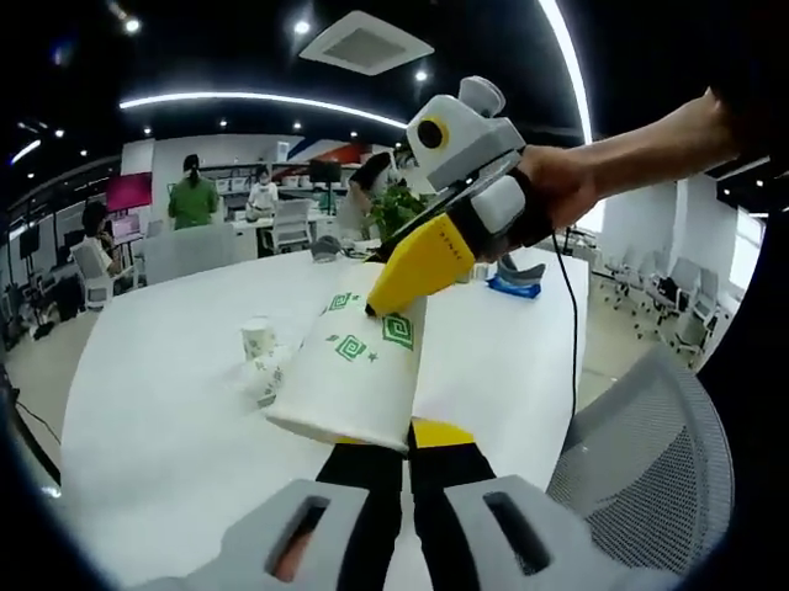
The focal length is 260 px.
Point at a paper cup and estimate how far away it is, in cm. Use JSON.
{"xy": [259, 339], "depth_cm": 33.6}
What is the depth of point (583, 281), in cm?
101.4
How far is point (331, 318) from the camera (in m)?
0.107
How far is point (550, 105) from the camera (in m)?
2.858
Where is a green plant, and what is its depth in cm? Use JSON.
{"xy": [398, 206], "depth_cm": 77.2}
